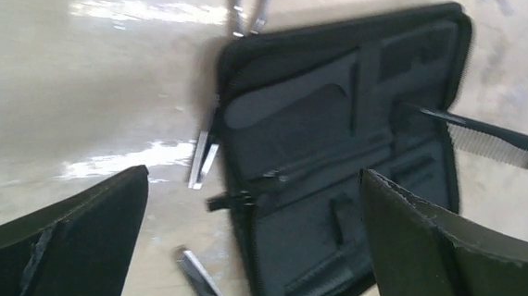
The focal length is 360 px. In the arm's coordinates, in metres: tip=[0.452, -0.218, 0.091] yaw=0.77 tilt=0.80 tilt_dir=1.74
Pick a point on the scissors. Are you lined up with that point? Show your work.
Scissors: at (207, 146)
Where the gripper would land, going straight down: (191, 134)
Error right in the picture ≈ 0.009 m
Error up in the picture ≈ -0.009 m
Picture right, in the arm's axes = (cos(yaw), sin(yaw)) = (cos(0.77), sin(0.77)) = (0.718, 0.696)
Picture up, in the arm's axes = (-sin(yaw), cos(yaw)) = (-0.696, 0.718)
Move = error right × picture right + error up × picture up = 0.009 × (0.718, 0.696) + (-0.009) × (-0.696, 0.718) = (0.013, 0.000) m
Target = tip + move = (0.452, -0.218) + (0.013, 0.000) = (0.465, -0.218) m
Distance to move = √(0.013² + 0.000²) = 0.013 m
Lined up (within 0.02 m)? 0.013 < 0.02, so yes
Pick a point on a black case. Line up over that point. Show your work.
Black case: at (309, 95)
Where the gripper would land, going straight down: (191, 134)
Error right in the picture ≈ 0.073 m
Error up in the picture ≈ 0.020 m
Picture right, in the arm's axes = (cos(yaw), sin(yaw)) = (cos(0.77), sin(0.77)) = (0.718, 0.696)
Picture up, in the arm's axes = (-sin(yaw), cos(yaw)) = (-0.696, 0.718)
Move = error right × picture right + error up × picture up = 0.073 × (0.718, 0.696) + 0.020 × (-0.696, 0.718) = (0.038, 0.065) m
Target = tip + move = (0.452, -0.218) + (0.038, 0.065) = (0.490, -0.153) m
Distance to move = √(0.038² + 0.065²) = 0.075 m
Lined up to begin with (within 0.02 m)? 0.075 ≥ 0.02, so no
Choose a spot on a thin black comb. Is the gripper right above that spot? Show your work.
Thin black comb: at (513, 143)
Where the gripper would land, going straight down: (191, 134)
Error right in the picture ≈ 0.205 m
Error up in the picture ≈ -0.015 m
Picture right, in the arm's axes = (cos(yaw), sin(yaw)) = (cos(0.77), sin(0.77)) = (0.718, 0.696)
Picture up, in the arm's axes = (-sin(yaw), cos(yaw)) = (-0.696, 0.718)
Move = error right × picture right + error up × picture up = 0.205 × (0.718, 0.696) + (-0.015) × (-0.696, 0.718) = (0.158, 0.132) m
Target = tip + move = (0.452, -0.218) + (0.158, 0.132) = (0.610, -0.086) m
Distance to move = √(0.158² + 0.132²) = 0.206 m
Lined up (within 0.02 m)? 0.206 ≥ 0.02, so no
